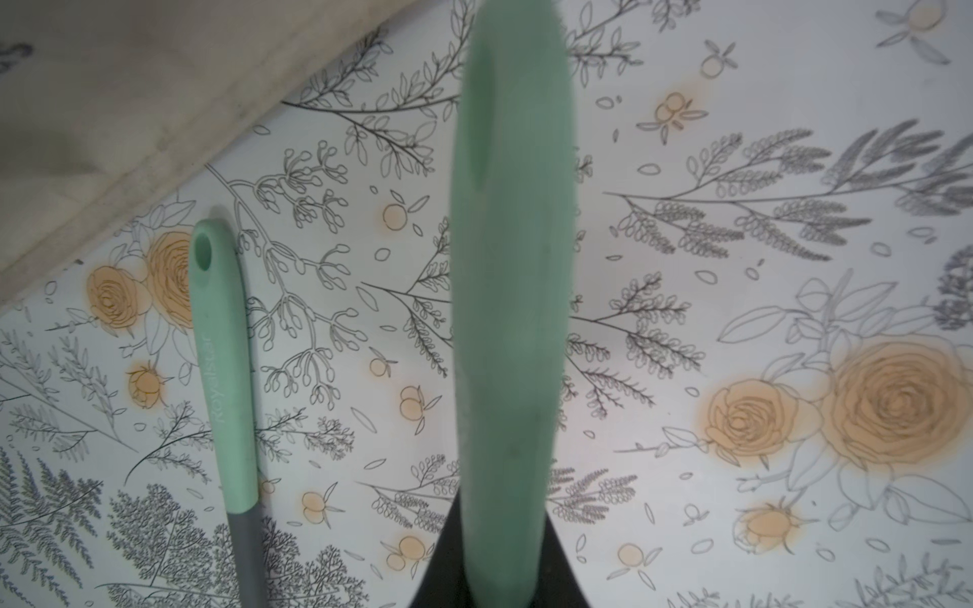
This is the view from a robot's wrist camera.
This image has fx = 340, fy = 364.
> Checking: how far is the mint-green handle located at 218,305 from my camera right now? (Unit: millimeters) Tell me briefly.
Estimated at 131 mm.
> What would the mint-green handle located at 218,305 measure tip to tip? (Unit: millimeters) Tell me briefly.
Maybe 114 mm.
